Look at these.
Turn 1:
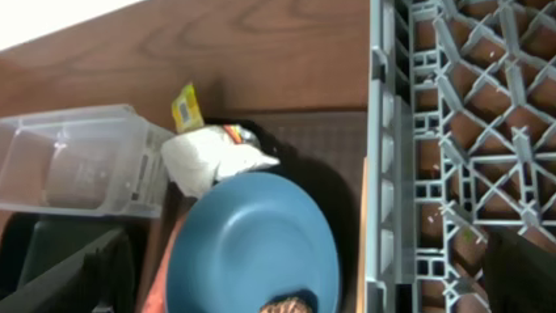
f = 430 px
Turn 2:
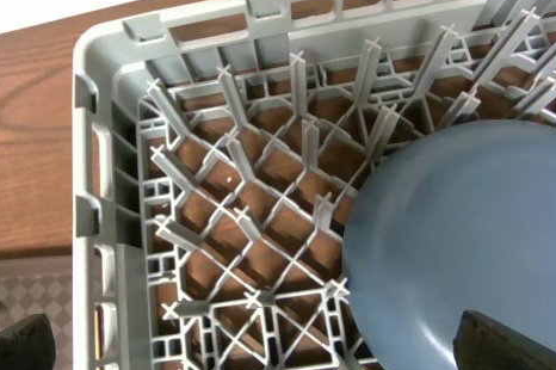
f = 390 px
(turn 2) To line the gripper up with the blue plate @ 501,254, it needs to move 13.5 cm right.
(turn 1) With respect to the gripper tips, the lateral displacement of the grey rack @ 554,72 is 21.0 cm right.
